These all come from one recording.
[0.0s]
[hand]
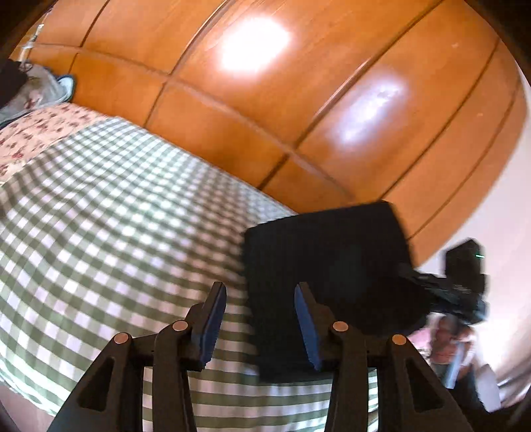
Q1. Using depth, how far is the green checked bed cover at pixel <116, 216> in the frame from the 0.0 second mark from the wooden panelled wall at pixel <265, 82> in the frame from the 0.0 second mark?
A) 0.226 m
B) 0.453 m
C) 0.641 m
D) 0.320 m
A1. B

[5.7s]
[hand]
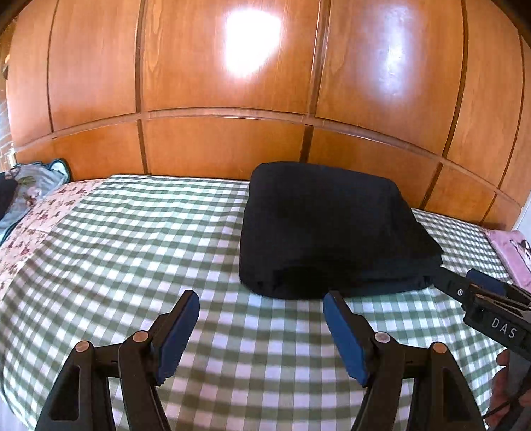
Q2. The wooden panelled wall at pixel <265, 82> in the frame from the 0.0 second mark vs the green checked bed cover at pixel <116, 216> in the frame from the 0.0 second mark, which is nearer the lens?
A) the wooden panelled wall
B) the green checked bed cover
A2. B

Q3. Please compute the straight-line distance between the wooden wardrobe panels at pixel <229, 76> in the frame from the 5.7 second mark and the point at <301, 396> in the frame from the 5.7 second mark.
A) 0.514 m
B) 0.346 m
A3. A

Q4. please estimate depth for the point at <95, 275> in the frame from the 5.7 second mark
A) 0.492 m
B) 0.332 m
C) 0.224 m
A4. C

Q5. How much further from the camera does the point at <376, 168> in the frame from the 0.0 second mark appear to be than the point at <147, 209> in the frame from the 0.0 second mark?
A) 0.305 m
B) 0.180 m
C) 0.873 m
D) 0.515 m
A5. A

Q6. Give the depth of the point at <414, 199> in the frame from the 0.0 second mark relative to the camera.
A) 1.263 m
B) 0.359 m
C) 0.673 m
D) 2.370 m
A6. C

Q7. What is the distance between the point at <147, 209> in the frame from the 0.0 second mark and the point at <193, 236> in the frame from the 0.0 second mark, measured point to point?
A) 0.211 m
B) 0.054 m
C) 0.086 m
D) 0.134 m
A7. C

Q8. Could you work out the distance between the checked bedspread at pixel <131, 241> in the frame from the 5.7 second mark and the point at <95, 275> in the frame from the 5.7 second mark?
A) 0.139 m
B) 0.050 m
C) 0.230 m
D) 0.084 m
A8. D

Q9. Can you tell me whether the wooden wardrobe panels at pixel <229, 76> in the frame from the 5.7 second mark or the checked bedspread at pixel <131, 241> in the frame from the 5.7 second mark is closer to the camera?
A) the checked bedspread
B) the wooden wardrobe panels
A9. A

